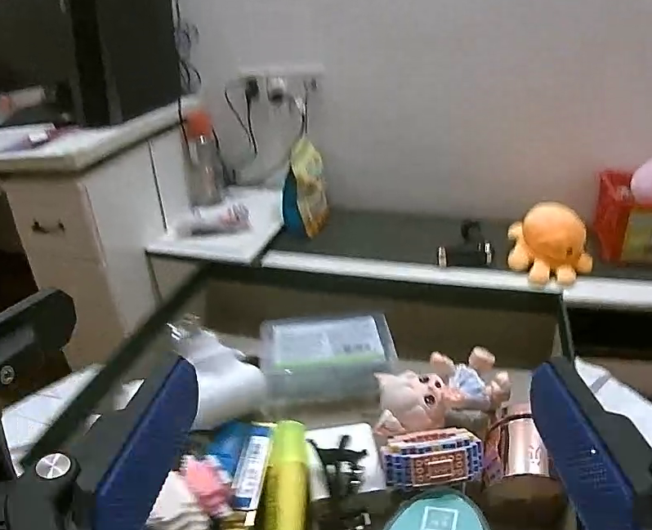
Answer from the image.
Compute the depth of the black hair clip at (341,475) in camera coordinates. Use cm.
24.3 cm
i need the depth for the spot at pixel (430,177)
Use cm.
128.6 cm
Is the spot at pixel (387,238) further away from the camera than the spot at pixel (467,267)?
yes
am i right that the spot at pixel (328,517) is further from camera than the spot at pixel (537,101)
no
